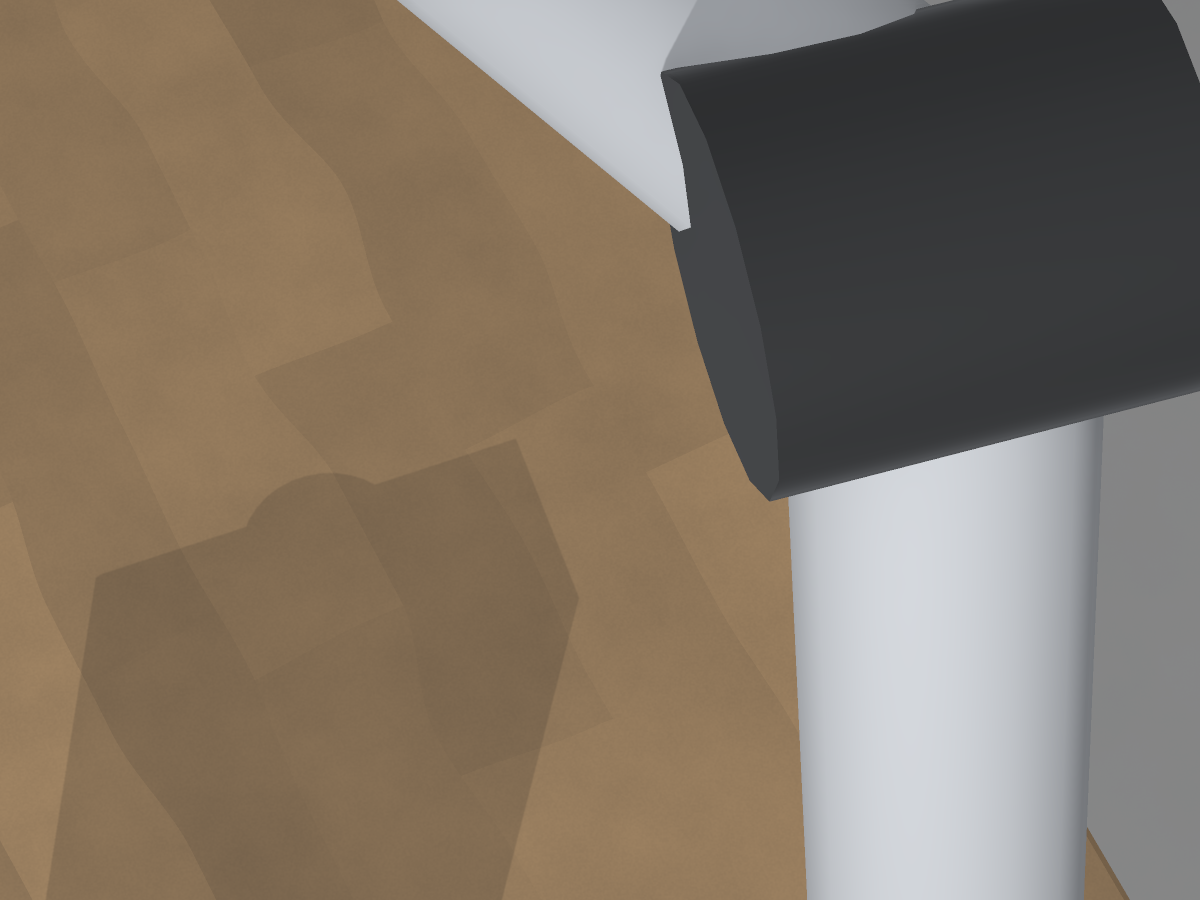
the point at (912,850) → the point at (1105,51) length (inches): 7.0
the point at (1057,214) → the point at (841,53) length (inches): 1.7
the point at (46,69) → the point at (97,390) length (inches): 4.2
the point at (997,714) camera range (inches): 30.6
